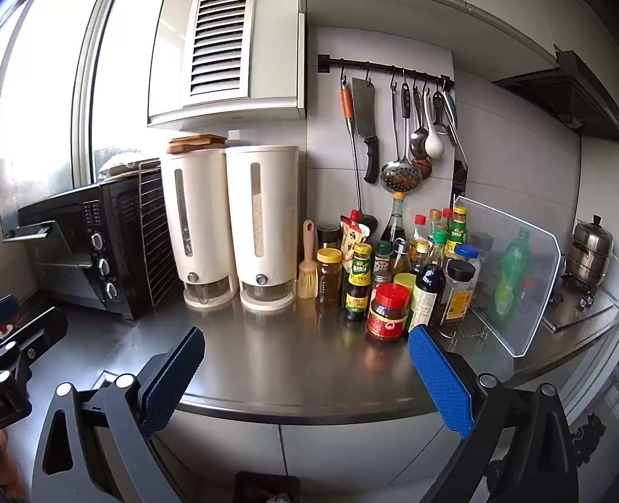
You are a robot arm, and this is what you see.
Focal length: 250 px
### Not the pixel distance, the real one: how far is the spot at pixel (192,71) from the spot at pixel (231,154)? I need it in cm. A rough figure will do. Just the number.
29

### which is nearer, the spot at pixel (451,200) or the spot at pixel (171,437)
spot at pixel (171,437)

### What is the distance between the camera and the spot at pixel (309,86)? I need it in cm. A rough figure will do. Just the number.
58

### what is distance of the spot at pixel (192,71) to the camera
I need it in cm. A rough figure will do. Just the number.
48

### Does the spot at pixel (231,154) appear closer to the camera than the spot at pixel (408,125) in this picture? Reply YES or NO.
YES.

### Find the distance between the spot at pixel (479,377) and the camera. I need it in cm. A rough figure will do. Just the number.
7

